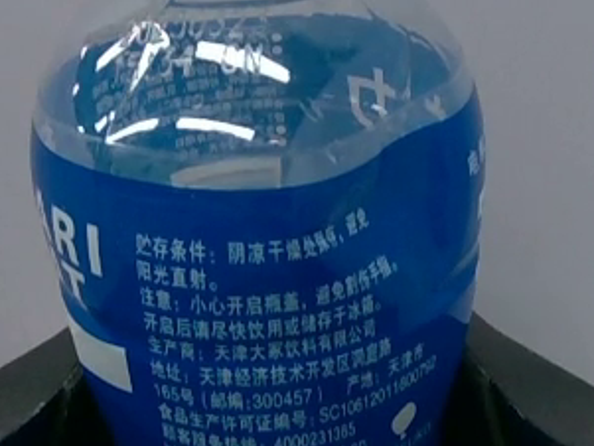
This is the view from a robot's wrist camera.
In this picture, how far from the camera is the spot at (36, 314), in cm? 73.9
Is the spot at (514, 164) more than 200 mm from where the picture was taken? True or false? true
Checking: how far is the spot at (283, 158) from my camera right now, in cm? 7.3
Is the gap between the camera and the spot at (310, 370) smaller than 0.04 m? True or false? false
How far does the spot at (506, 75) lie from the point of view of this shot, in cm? 38.0
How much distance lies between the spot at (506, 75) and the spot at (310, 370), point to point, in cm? 33.0
